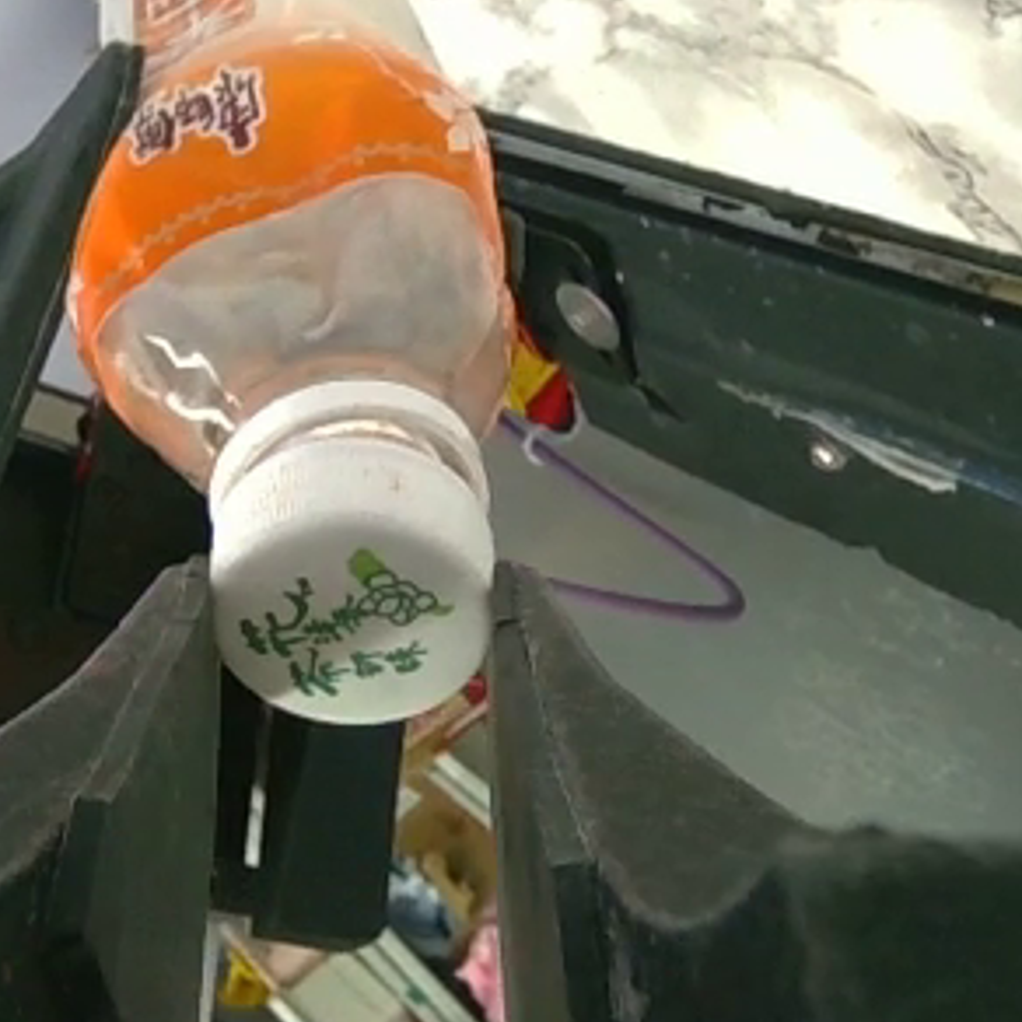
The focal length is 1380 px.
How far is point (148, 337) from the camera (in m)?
0.17
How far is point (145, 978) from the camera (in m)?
0.08
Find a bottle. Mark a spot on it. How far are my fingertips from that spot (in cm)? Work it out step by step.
Where the fingertips would meet: pixel (369, 599), depth ≈ 14.9 cm
Bottle: pixel (292, 313), depth ≈ 15.8 cm
Forward = object depth − fingertip depth = 15.8 − 14.9 = 0.9 cm
Right of the fingertips ≈ -0.9 cm
Down from the fingertips ≈ -3.2 cm
Total distance = √(forward² + right² + down²) = √(0.9² + (-0.9)² + (-3.2)²) = 3.4 cm
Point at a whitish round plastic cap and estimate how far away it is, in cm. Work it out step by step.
Position in the image: (355, 558)
Opposite edges: (351, 383), (351, 722)
Size in the image = 722 − 383 = 339 px
Physical size ≈ 3.5 cm
Distance from the camera = focal length × physical size / size in the image = 1380 × 3.5 / 339 = 14.2 cm
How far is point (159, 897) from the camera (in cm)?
8.8
